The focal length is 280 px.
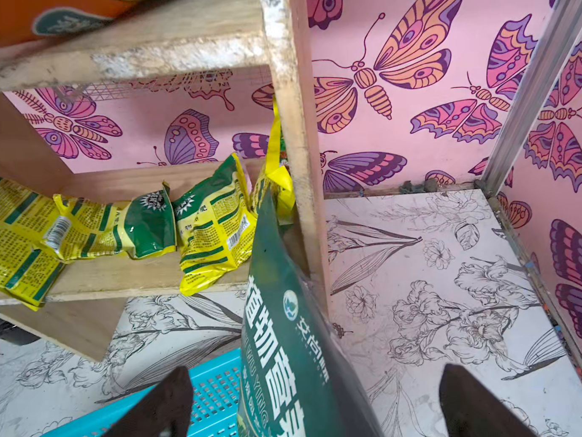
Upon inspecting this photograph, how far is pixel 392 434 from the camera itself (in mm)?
367

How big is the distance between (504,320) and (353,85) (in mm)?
455

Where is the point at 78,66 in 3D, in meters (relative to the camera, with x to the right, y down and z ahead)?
(-0.105, -0.071, 0.154)

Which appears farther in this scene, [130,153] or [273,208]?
[130,153]

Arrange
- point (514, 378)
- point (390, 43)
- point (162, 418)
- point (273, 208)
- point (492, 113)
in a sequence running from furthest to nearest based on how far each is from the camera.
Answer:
point (492, 113) → point (390, 43) → point (514, 378) → point (273, 208) → point (162, 418)

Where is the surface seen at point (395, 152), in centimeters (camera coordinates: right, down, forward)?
(23.2, -13.5, 60.3)

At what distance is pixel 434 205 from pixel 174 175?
0.506 m

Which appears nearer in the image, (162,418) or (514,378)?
(162,418)

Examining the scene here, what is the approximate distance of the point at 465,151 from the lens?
1.916 feet

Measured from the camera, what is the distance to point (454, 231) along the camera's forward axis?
0.542m

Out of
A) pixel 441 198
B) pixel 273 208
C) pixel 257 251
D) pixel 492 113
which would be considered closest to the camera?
pixel 273 208

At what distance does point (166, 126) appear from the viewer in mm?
594

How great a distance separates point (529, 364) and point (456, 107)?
16.82 inches

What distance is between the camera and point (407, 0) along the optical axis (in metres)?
0.422

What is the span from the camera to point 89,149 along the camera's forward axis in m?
0.648

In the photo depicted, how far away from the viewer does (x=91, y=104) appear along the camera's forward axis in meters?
0.573

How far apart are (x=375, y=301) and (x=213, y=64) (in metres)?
0.437

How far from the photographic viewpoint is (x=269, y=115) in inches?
22.49

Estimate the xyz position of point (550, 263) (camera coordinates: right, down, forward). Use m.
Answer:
(0.474, 0.077, 0.471)

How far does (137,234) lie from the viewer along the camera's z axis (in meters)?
0.328

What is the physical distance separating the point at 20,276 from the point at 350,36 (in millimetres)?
523

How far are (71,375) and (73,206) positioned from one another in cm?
32.8

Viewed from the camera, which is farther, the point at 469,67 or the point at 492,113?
the point at 492,113
